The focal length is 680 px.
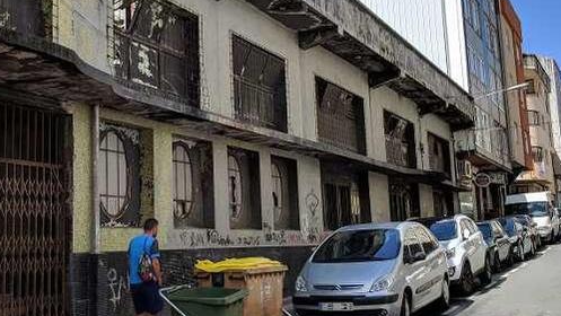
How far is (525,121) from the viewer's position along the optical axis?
54735 millimetres

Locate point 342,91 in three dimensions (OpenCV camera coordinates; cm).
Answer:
(180, -195, 2024)

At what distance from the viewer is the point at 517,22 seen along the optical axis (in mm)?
54651

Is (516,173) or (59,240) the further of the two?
(516,173)

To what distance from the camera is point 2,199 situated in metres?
8.44

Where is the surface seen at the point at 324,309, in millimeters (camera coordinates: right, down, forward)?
(652, 2315, 10654)

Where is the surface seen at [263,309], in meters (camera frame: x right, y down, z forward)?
(-0.23, 1.96, 8.90)

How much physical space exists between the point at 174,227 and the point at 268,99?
489cm

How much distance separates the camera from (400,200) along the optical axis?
997 inches

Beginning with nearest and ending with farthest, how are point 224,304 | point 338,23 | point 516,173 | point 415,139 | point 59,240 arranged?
point 224,304, point 59,240, point 338,23, point 415,139, point 516,173

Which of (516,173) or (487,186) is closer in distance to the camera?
(487,186)

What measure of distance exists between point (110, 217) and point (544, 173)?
2243 inches

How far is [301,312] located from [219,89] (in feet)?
15.9

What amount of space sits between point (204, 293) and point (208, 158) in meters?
5.54

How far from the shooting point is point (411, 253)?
11.9 m

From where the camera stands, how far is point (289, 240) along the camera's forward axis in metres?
15.8

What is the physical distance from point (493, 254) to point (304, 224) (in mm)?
6108

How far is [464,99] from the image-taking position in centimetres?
3165

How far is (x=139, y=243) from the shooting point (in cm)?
904

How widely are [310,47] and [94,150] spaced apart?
9.10 m

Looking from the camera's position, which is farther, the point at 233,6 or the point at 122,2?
the point at 233,6

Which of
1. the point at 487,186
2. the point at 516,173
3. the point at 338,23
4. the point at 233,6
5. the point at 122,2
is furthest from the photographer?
the point at 516,173

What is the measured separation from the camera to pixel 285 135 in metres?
14.8
